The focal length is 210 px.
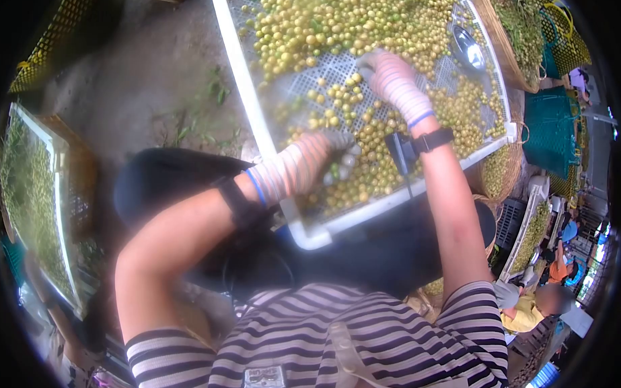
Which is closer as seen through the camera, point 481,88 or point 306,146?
point 306,146

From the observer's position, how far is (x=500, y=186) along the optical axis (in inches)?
27.41

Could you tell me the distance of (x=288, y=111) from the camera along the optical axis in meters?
0.332

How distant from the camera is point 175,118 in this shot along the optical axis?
52.0 cm

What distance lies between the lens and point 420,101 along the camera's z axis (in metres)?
0.260

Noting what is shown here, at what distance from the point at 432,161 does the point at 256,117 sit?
0.900ft

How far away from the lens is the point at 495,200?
0.663 meters

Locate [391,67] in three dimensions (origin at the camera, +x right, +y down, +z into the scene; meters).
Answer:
(0.126, -0.194, 0.258)

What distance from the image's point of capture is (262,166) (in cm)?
23.7

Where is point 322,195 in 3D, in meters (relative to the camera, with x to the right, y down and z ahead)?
(0.021, 0.002, 0.372)

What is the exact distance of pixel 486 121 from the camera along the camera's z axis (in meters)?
0.448

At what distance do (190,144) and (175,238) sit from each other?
0.493 meters

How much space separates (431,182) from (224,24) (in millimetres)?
430

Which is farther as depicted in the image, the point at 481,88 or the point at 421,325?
the point at 481,88

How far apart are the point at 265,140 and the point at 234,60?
149 millimetres

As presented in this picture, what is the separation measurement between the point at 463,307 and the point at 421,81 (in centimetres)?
45.4

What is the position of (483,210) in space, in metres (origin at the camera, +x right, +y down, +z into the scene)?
(0.371, 0.039, 0.330)

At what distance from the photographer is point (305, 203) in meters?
0.370

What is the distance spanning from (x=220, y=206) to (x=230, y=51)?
255 millimetres

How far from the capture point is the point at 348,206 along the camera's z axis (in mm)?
387
